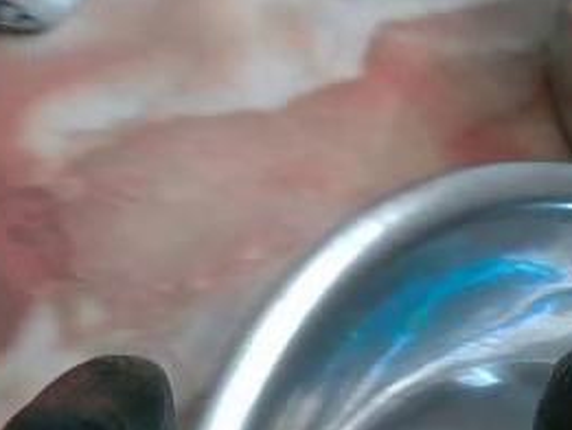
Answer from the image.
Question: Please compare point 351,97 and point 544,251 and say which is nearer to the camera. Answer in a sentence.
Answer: In the depth comparison of point 351,97 and point 544,251, the closer one is point 544,251.

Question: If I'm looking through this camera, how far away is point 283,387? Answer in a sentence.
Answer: The z-distance from the camera to point 283,387 is 4.9 in.

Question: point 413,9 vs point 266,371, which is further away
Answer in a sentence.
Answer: Given point 413,9 and point 266,371, the farther one from the lens is point 413,9.

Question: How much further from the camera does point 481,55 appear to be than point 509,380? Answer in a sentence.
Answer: The distance from the camera to point 481,55 minus the distance to point 509,380 comes out to 2.6 in.

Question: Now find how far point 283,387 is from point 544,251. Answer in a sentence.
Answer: The distance separating point 544,251 and point 283,387 is roughly 2.7 in.

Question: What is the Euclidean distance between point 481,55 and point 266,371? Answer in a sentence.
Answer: distance from point 481,55 to point 266,371 is roughly 5.9 in

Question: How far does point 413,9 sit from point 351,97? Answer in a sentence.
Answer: distance from point 351,97 to point 413,9 is roughly 1.6 in

